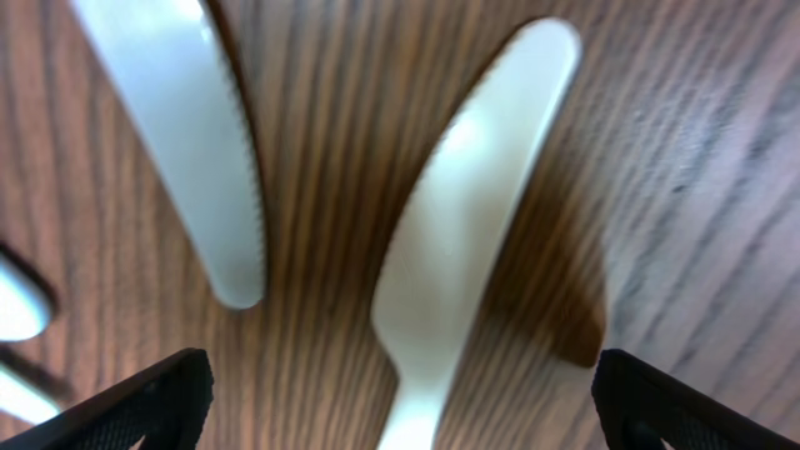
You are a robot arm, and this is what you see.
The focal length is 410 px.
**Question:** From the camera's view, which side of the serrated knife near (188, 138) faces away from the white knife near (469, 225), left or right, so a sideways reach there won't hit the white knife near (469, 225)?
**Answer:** Left

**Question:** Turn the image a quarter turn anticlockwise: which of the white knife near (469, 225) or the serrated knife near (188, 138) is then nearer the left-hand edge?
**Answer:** The serrated knife

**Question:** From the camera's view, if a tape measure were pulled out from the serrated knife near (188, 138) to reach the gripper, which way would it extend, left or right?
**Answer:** Right

